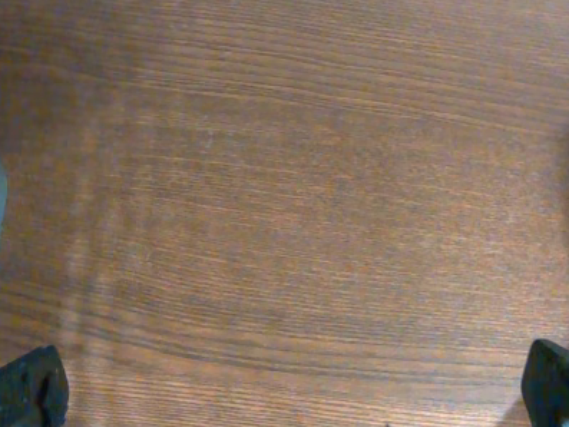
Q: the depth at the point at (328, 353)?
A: about 10.9 in
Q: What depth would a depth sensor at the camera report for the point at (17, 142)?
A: about 11.6 in
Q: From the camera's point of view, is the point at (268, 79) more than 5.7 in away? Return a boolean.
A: true
